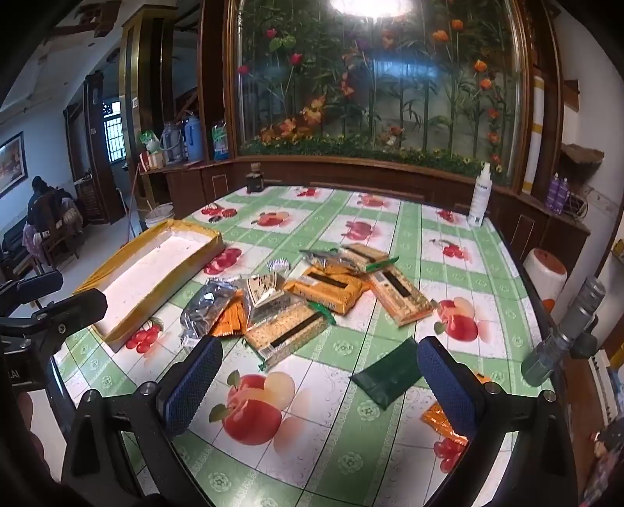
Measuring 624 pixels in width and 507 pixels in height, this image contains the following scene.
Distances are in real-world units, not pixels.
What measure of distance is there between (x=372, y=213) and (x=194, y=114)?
5.647 ft

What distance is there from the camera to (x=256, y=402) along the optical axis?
0.209 meters

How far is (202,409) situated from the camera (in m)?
0.195

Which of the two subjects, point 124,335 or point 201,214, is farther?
point 201,214

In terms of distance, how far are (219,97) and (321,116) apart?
84.1 cm

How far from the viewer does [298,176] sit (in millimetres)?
1374

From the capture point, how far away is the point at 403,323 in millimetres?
279

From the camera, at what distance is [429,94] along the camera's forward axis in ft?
3.115

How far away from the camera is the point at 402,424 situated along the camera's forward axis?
18.6 cm

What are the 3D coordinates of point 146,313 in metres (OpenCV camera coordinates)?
(-0.255, 0.067, 0.285)

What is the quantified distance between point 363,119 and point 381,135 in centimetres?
13.5

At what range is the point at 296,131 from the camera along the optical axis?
49.95 inches

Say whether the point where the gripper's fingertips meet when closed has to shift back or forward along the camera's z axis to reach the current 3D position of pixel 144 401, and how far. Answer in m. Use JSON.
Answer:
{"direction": "back", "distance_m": 0.076}

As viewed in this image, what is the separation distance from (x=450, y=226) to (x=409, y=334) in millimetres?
378

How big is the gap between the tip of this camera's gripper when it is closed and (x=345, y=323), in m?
0.172

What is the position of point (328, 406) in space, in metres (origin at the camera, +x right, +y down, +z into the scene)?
(0.010, 0.135, 0.208)

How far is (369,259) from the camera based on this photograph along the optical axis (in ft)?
1.122

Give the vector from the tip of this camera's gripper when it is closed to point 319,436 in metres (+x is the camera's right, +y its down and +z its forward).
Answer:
(0.000, 0.117, 0.053)

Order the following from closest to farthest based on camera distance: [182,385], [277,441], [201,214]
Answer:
[182,385] < [277,441] < [201,214]

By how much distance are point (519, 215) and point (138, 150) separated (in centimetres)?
296.2

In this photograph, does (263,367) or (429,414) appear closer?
(429,414)

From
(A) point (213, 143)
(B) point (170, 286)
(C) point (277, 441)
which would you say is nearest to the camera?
(C) point (277, 441)

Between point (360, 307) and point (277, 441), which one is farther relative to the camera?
point (360, 307)

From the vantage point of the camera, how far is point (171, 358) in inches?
9.56

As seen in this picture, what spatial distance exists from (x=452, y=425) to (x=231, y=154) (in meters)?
1.725

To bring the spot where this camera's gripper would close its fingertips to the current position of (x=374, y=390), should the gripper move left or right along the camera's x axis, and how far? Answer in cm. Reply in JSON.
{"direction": "right", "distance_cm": 5.5}

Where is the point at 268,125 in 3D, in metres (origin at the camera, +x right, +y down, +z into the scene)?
(-0.321, -0.916, 1.317)
